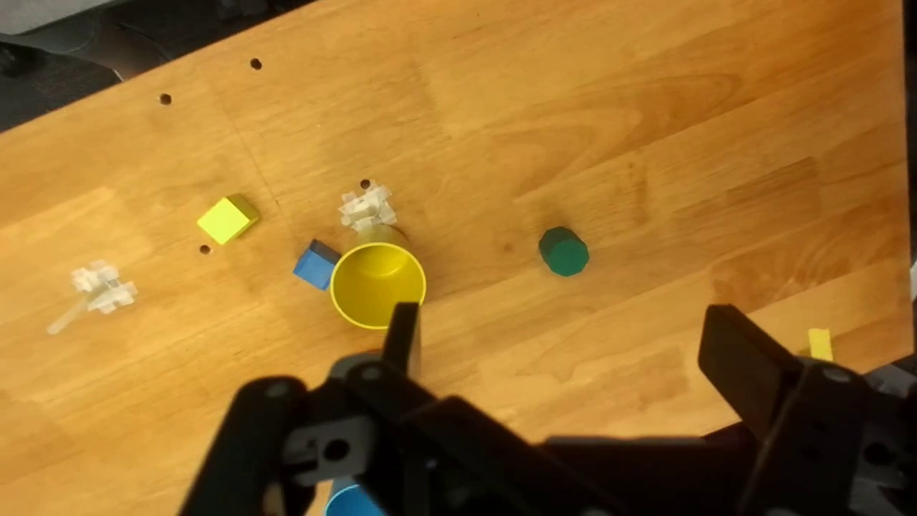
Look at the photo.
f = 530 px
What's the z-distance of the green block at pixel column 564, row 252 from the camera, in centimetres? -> Depth: 48.6 cm.
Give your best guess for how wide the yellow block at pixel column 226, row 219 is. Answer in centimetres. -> About 4.3 cm, judging by the image.
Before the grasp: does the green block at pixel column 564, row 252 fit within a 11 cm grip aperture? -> Yes
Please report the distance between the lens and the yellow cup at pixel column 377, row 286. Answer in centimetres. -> Maybe 49.8 cm.
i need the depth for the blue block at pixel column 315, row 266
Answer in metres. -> Maybe 0.474 m.
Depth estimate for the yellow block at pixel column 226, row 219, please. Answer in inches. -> About 17.7 in.
